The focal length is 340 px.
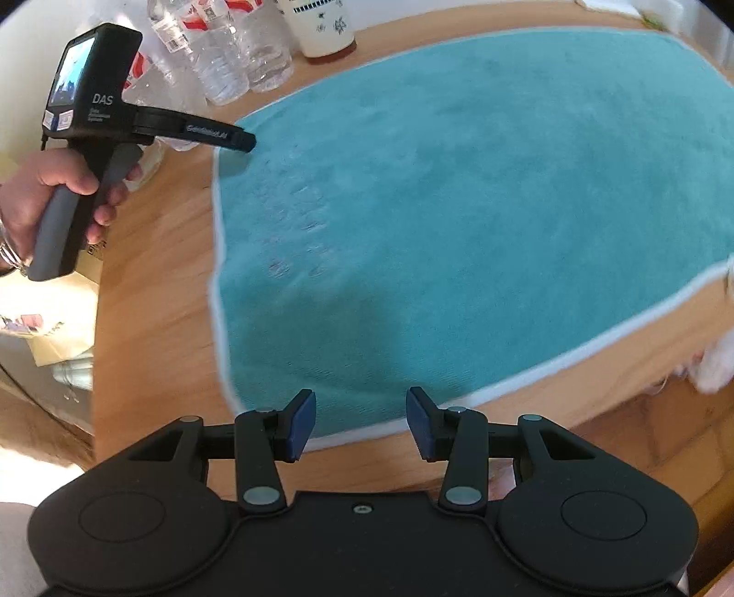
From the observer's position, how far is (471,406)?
0.507ft

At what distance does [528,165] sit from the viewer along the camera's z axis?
0.190m

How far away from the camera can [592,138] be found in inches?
7.35

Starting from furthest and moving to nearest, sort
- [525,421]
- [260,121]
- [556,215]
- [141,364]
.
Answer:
[260,121], [141,364], [556,215], [525,421]

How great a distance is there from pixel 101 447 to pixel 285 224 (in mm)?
239

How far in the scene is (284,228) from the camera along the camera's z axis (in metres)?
0.221

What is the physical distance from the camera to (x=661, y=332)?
0.137 meters

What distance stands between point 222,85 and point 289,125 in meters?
0.126

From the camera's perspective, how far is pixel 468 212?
0.616 feet

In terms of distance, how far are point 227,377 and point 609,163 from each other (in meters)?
0.292

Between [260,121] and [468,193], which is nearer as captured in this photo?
[468,193]

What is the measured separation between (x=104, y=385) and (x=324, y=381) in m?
0.215

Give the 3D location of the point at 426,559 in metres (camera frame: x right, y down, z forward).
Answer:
(0.009, 0.037, 0.043)

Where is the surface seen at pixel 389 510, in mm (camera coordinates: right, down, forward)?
(4, 34, 55)

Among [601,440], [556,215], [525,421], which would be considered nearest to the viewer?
[525,421]

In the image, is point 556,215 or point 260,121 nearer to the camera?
point 556,215

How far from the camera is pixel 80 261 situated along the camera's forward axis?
28.8 centimetres

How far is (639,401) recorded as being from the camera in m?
0.134

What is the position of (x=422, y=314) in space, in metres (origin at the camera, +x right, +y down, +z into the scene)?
(0.027, -0.003, 0.172)

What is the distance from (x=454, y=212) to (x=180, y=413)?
21.4 cm

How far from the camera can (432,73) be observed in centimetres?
25.4

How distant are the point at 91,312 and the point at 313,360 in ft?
1.097

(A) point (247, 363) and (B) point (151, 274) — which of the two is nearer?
(A) point (247, 363)
